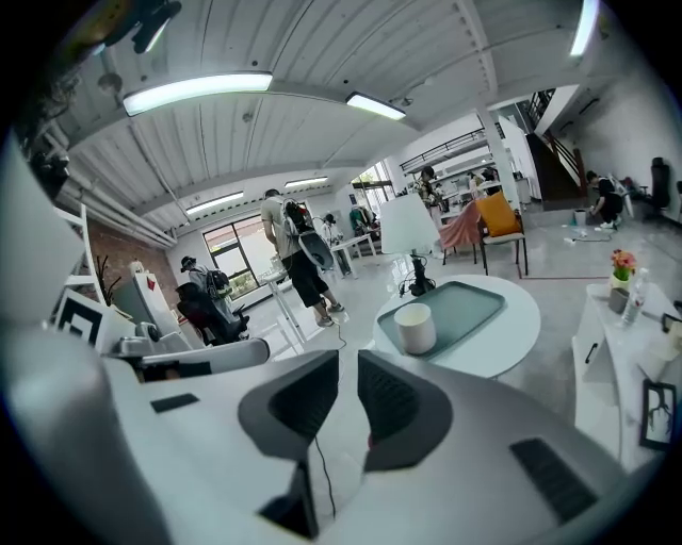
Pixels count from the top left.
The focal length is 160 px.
(1) how about pixel (376, 326), is it farther than 0.71 ft from the camera
Solution: Yes
(2) What's nearer the camera in this picture, pixel (310, 317) or pixel (223, 220)? Tell me briefly.
Solution: Pixel (310, 317), I think.
(3) Please estimate how far pixel (279, 327) lies from pixel (347, 326). Give it in feet. Answer in a sentence.
Solution: I get 3.9 ft.
(4) how much further is pixel (347, 326) than pixel (386, 241) from the cam
Give it in feet. Tell me briefly.
Solution: 4.0 ft more distance.
(5) Give me the range from the camera to pixel (279, 327). Give it in feet. Answer in a sentence.
Solution: Pixel (279, 327) sits about 7.5 ft away.
